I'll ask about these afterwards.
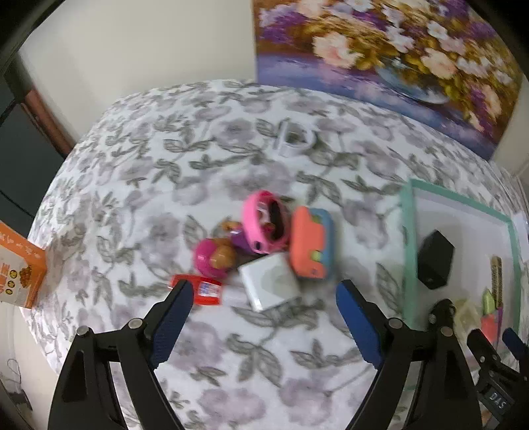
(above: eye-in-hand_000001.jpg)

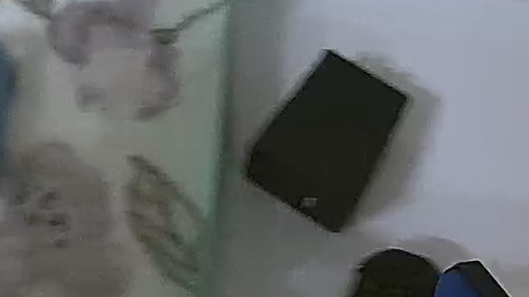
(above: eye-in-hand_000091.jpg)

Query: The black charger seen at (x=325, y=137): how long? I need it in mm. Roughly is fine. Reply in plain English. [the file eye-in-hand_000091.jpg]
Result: Probably 56 mm.
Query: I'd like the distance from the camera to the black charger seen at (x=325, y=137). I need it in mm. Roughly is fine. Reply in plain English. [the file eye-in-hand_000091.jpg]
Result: It's about 197 mm away.
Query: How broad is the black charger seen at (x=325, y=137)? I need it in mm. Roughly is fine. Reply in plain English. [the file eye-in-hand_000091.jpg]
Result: Approximately 40 mm.
